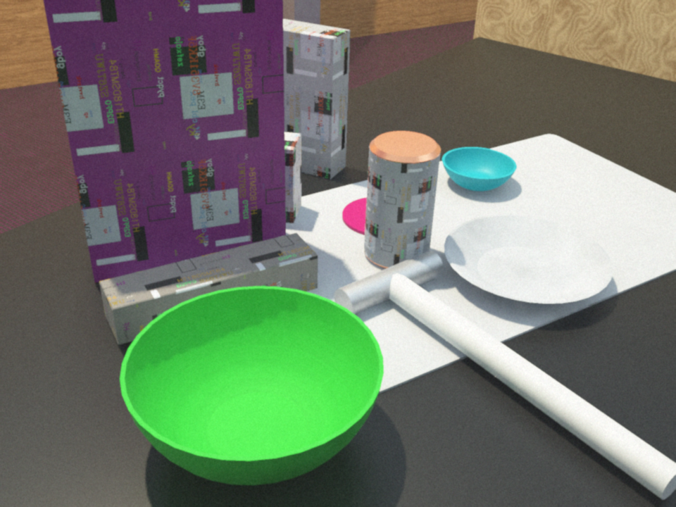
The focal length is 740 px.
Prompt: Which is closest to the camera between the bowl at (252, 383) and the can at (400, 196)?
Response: the bowl

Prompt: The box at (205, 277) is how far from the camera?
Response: 63.7 centimetres

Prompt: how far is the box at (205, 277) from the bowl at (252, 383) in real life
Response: 11.4 centimetres

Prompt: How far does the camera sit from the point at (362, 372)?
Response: 53.4 centimetres

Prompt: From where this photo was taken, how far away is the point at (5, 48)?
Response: 315.1 centimetres

